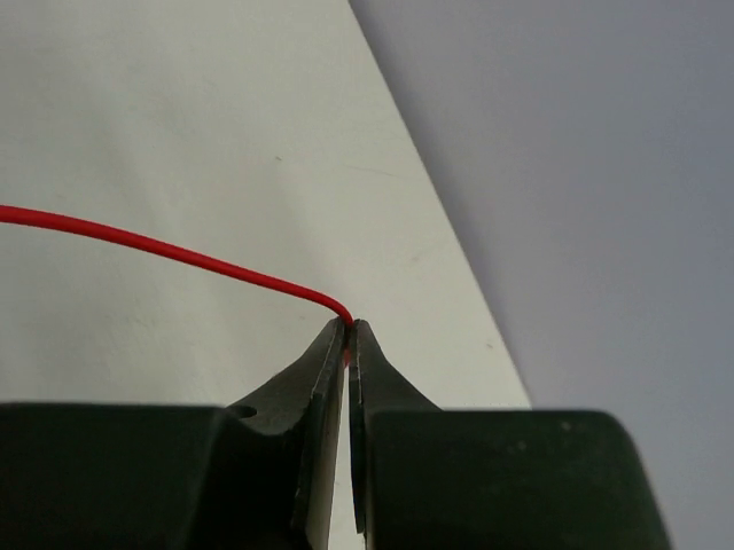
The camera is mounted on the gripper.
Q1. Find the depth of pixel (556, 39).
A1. About 36.1 cm.

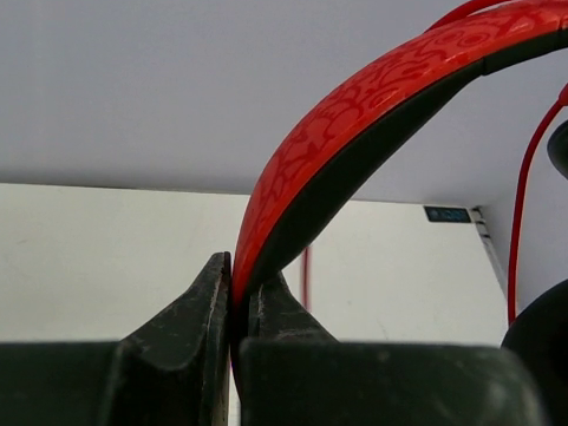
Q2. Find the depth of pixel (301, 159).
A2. About 9.8 cm.

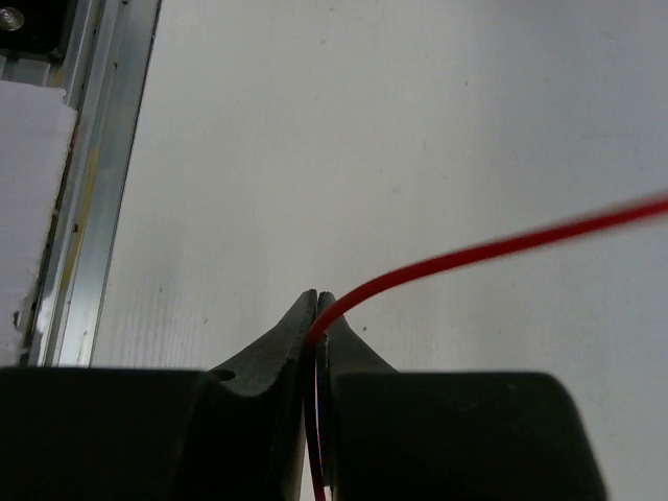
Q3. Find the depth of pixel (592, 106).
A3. About 37.2 cm.

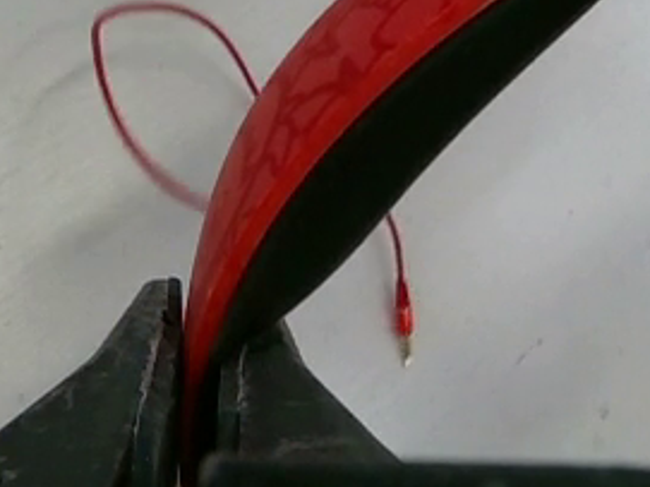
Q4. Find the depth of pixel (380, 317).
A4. About 43.2 cm.

